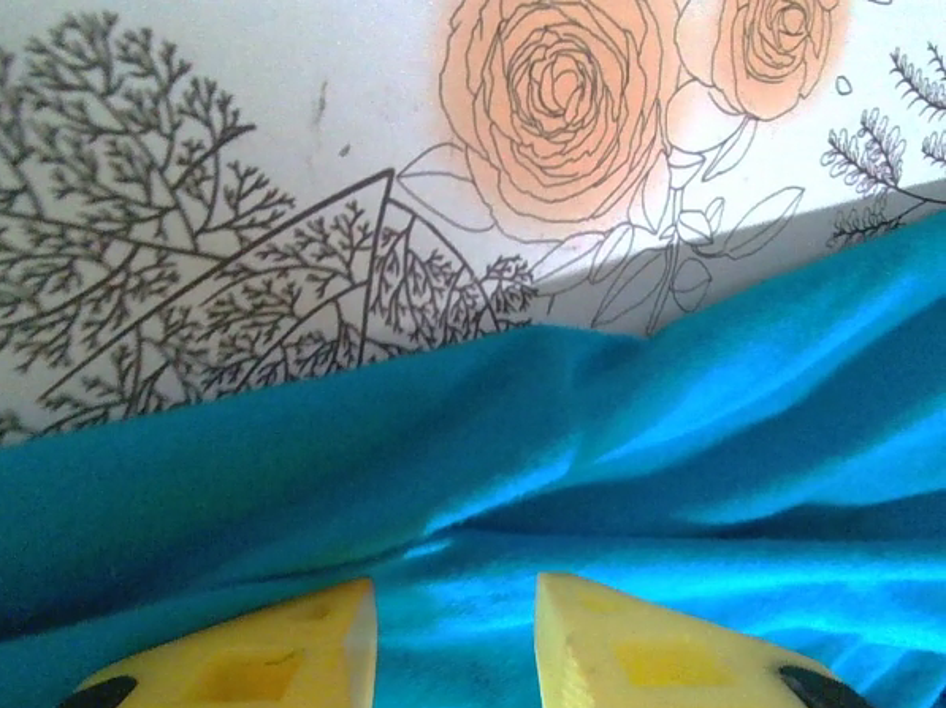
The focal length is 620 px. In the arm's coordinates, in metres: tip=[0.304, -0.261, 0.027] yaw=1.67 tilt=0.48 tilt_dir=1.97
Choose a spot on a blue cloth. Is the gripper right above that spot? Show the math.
Blue cloth: at (736, 468)
Where the gripper would land: (456, 606)
Error right in the picture ≈ 0.056 m
Error up in the picture ≈ 0.011 m
Picture right, in the arm's axes = (cos(yaw), sin(yaw)) = (cos(1.67), sin(1.67)) = (-0.099, 0.995)
Picture up, in the arm's axes = (-sin(yaw), cos(yaw)) = (-0.995, -0.099)
Move = error right * picture right + error up * picture up = 0.056 * (-0.099, 0.995) + 0.011 * (-0.995, -0.099) = (-0.016, 0.055) m
New position = tip + move = (0.304, -0.261) + (-0.016, 0.055) = (0.288, -0.206) m
Distance to move = sqrt((-0.016)^2 + 0.055^2) = 0.057 m
Lined up (within 0.02 m)? 0.057 >= 0.02, so no
